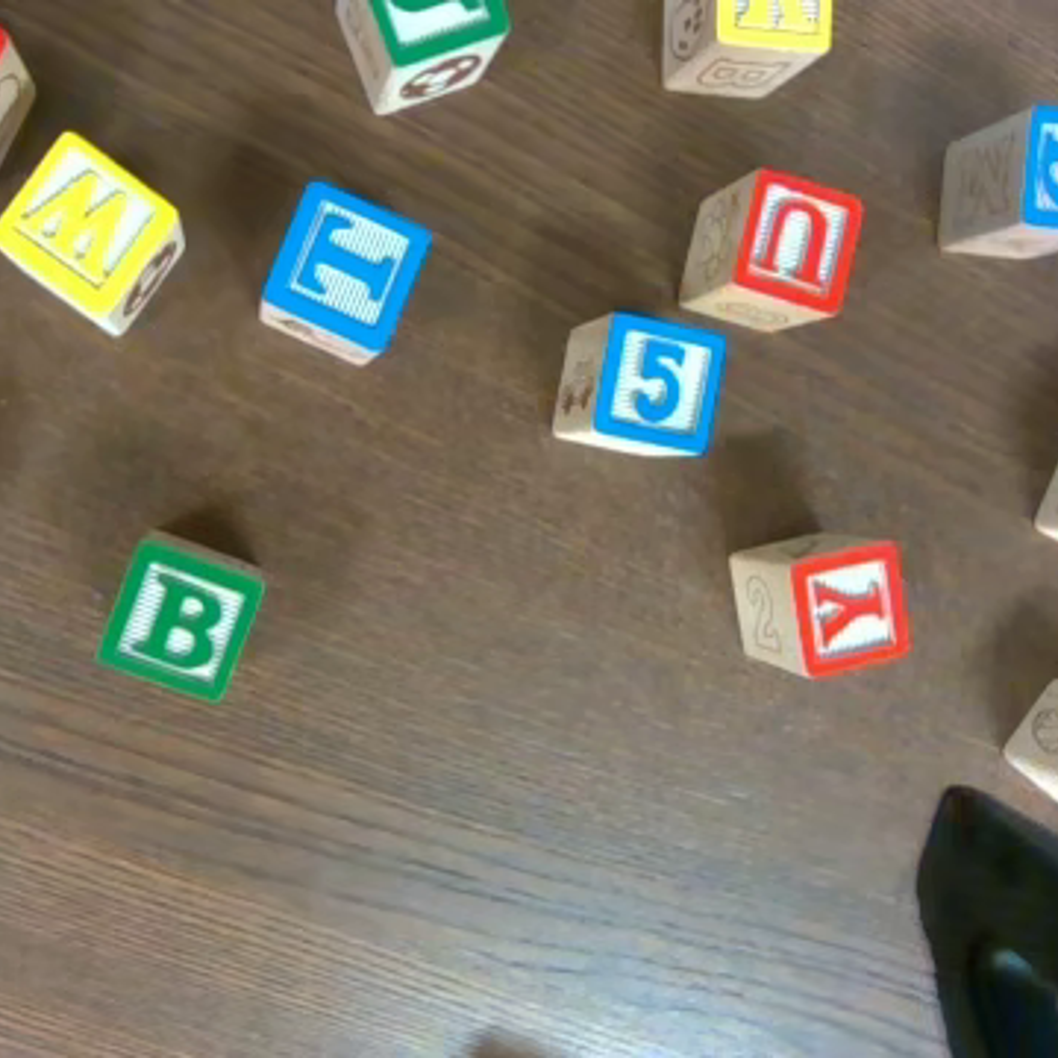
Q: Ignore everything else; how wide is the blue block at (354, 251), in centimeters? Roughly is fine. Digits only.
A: 3
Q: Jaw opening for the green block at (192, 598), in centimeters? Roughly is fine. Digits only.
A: 3
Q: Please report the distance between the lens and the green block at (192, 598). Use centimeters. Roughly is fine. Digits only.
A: 22
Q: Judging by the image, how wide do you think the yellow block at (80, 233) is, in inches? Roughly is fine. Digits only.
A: 1
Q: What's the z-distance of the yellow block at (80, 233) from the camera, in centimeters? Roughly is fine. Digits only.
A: 21
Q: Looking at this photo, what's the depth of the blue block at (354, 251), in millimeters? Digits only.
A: 218
